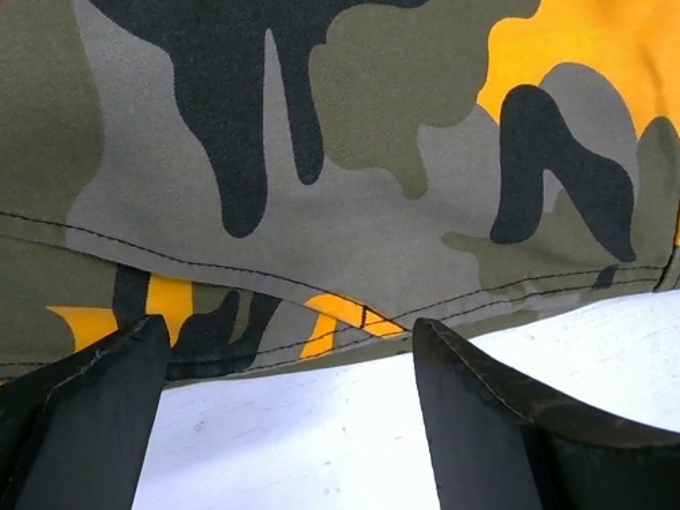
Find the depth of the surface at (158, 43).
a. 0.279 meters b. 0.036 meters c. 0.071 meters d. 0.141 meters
d
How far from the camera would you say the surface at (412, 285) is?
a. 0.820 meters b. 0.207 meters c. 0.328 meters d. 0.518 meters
b
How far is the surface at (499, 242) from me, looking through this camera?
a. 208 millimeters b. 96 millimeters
a
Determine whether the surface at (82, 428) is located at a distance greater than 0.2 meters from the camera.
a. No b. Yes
a
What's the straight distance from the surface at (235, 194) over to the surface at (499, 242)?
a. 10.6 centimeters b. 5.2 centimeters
a
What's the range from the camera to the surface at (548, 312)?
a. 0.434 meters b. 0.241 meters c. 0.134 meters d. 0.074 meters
b
